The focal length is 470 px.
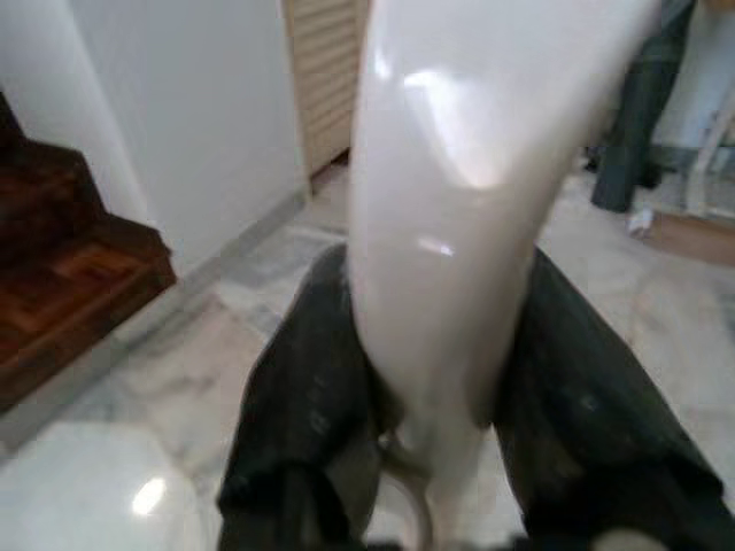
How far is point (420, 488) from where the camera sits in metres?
0.076

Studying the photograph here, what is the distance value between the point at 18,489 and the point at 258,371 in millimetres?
1154

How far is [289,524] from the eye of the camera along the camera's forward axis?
62 millimetres

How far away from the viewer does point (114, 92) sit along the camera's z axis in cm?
97.9

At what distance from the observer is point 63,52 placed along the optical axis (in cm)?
94.1

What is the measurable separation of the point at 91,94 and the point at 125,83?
0.237ft

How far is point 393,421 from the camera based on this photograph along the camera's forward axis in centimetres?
6.7

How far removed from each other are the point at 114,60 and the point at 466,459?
45.00 inches

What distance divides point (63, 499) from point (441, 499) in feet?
3.556

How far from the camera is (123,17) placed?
0.961 m

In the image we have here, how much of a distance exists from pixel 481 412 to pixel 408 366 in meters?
0.016

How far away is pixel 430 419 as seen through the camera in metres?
0.066

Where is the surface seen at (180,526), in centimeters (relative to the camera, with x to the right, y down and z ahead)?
(-34.6, 46.7, 85.5)

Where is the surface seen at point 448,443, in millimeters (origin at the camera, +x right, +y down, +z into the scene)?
(12, 26, 70)

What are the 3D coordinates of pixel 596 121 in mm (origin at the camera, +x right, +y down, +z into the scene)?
(32, -21, 65)

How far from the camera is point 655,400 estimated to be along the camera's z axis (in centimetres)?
6.8

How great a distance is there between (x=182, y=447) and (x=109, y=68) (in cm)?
79.4

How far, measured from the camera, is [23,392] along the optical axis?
3.079 ft
